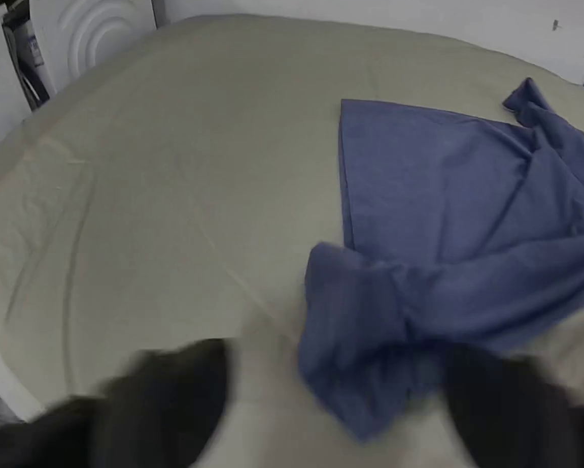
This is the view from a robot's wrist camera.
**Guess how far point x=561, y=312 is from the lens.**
155 millimetres.

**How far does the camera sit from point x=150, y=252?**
239 millimetres.

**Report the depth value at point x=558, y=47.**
573 millimetres.

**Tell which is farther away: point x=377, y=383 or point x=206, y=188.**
Point x=206, y=188.

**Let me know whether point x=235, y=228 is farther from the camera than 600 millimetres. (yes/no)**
No.

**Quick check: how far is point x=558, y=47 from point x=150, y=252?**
1319 millimetres.

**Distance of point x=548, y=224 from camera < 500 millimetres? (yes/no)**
Yes.

